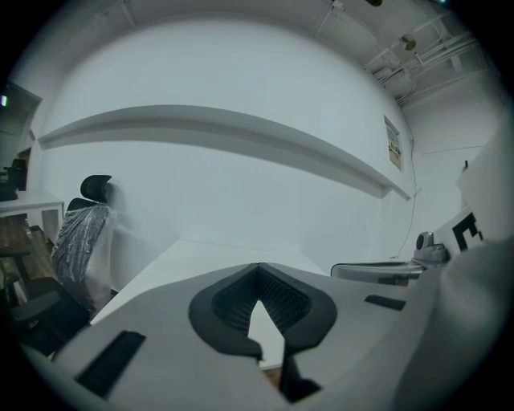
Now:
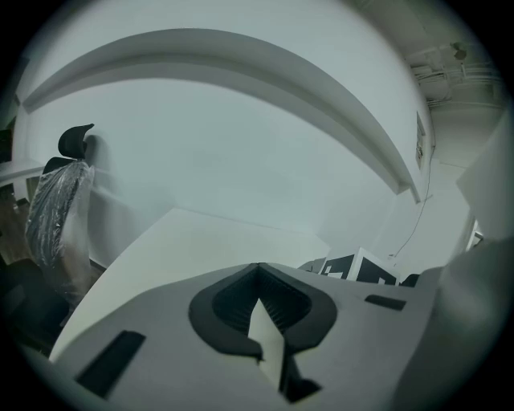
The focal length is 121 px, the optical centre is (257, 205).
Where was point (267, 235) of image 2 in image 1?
[250, 255]
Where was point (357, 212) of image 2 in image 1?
[338, 225]
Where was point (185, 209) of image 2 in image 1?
[187, 240]
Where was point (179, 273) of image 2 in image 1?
[182, 279]
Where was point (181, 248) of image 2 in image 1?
[184, 265]
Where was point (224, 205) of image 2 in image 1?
[216, 234]
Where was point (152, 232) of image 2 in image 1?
[164, 256]
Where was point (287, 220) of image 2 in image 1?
[268, 242]
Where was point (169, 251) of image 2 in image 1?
[176, 267]
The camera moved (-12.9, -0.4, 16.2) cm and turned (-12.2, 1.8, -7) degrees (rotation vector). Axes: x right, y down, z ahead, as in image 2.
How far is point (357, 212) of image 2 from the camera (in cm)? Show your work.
Same point in image 1: (338, 225)
Lens distortion: too large to triangulate
Estimated depth ~ 74.0 cm
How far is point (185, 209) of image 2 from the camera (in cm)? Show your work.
Same point in image 1: (187, 240)
Lens distortion: too large to triangulate
Estimated depth ~ 50.5 cm
